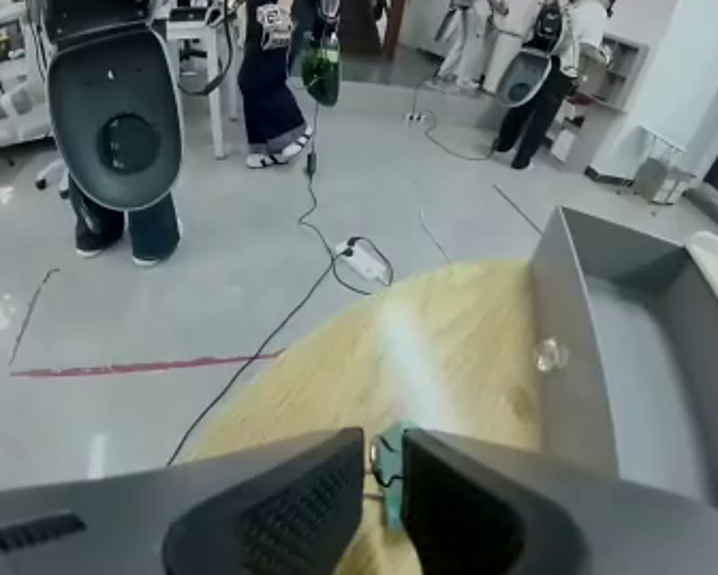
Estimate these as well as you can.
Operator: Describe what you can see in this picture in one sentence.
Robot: A dark gripper is closing around a small greenish object over a light wooden round-edged surface with an open grey box on the right, while people stand on a pale floor with cables in the background.
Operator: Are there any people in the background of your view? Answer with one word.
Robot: Yes
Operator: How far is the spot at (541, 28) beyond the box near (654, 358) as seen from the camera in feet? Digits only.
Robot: 4.7
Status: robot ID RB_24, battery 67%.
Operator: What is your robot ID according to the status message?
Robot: My robot ID is RB_24.
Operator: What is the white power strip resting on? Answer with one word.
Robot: Floor
